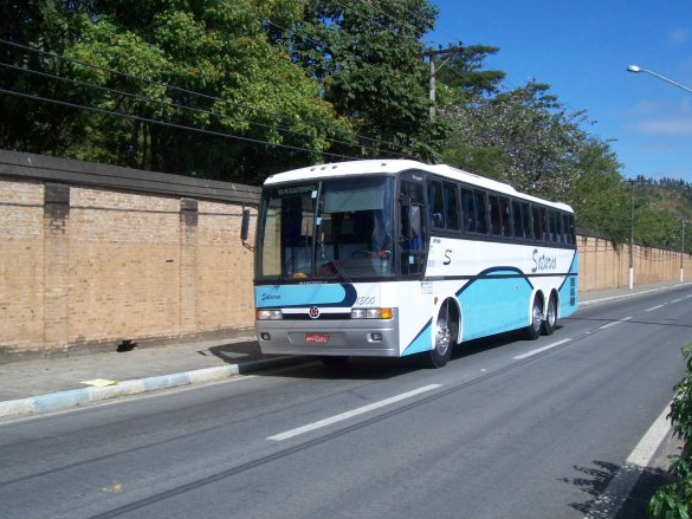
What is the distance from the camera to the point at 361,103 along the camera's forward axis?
23729 mm

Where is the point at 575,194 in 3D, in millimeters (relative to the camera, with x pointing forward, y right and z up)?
(47708, 15548, 4406)

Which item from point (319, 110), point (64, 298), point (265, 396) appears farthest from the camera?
point (319, 110)

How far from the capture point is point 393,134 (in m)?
23.8

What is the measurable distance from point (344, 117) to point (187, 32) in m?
7.12

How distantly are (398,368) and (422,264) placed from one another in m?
2.25

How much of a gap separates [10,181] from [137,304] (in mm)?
3642

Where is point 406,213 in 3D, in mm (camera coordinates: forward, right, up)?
(11131, 953, 727)

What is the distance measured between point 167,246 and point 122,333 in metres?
2.17

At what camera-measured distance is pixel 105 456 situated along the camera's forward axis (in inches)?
270

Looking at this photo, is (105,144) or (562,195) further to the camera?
(562,195)

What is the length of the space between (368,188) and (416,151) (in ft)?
43.6

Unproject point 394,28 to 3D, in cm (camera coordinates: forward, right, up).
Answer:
(2751, 189, 897)

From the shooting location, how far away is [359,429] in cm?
790

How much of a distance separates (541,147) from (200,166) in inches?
949

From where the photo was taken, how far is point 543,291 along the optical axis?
1852 centimetres

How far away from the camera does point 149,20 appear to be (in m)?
17.5

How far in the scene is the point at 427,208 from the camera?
11.9 meters

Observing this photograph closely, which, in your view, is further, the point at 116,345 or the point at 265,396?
the point at 116,345

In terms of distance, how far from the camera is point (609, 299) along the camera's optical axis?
3916 cm

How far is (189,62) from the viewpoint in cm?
1700

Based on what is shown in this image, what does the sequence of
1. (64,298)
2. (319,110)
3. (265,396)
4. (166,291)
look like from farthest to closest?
(319,110) → (166,291) → (64,298) → (265,396)

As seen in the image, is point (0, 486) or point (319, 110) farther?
point (319, 110)
